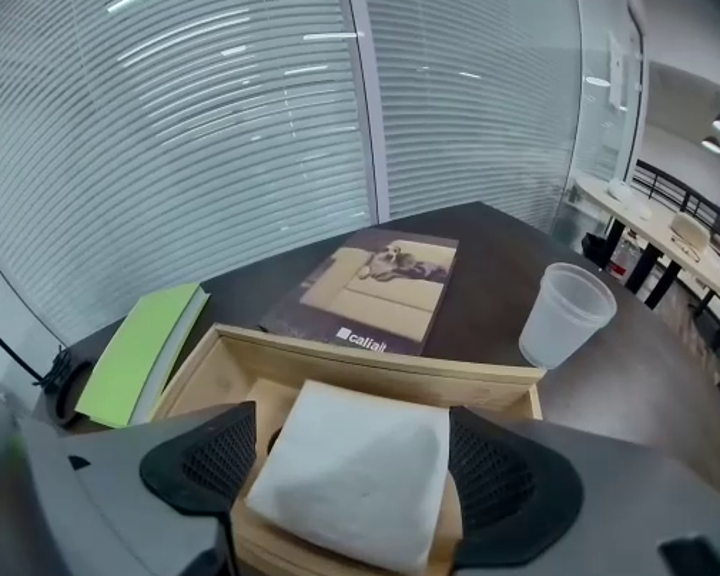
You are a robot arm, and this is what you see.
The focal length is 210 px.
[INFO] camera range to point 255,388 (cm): 17.6
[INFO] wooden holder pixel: 360,361
